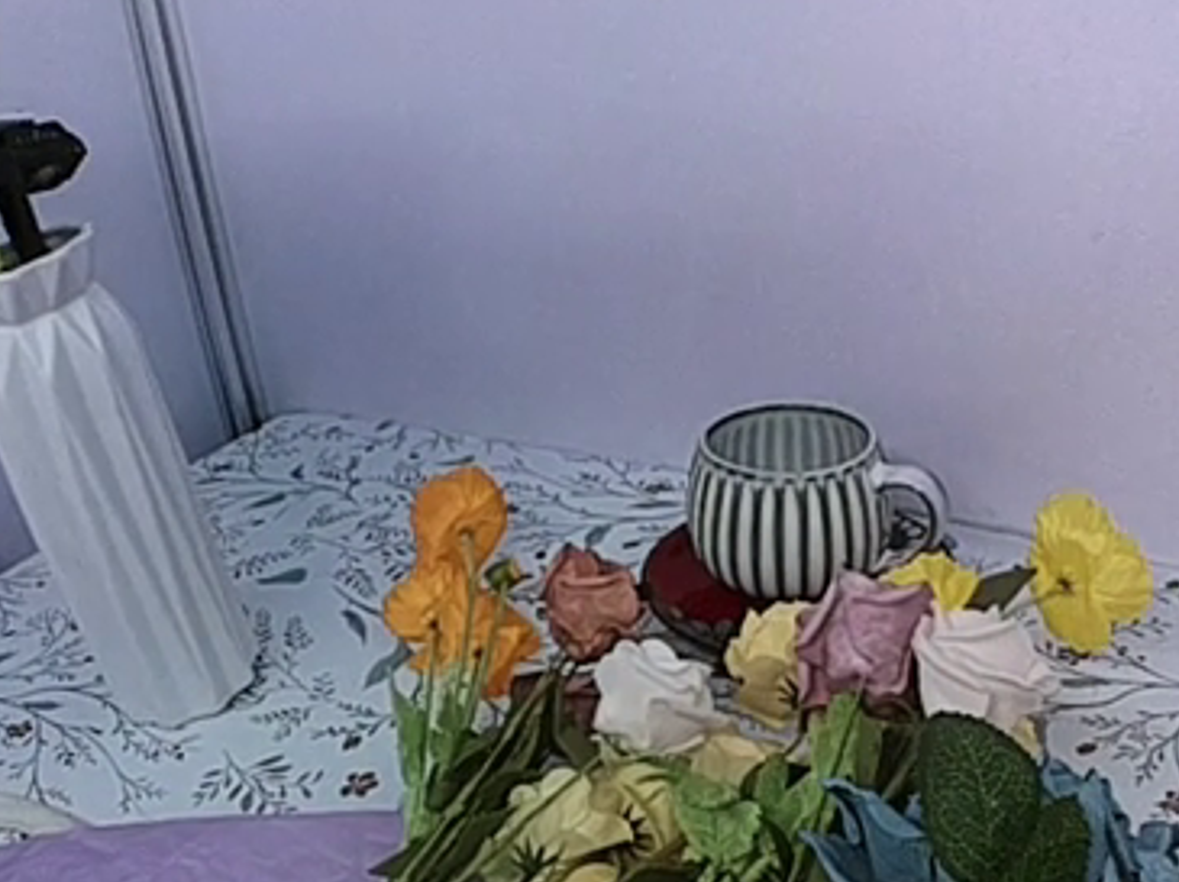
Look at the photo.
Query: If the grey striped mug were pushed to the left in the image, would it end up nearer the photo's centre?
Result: yes
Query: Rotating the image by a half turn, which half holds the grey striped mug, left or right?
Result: left
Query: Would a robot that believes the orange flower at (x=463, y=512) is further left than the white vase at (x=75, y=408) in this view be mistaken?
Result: yes
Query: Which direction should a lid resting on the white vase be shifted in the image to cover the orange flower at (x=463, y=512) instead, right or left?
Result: right
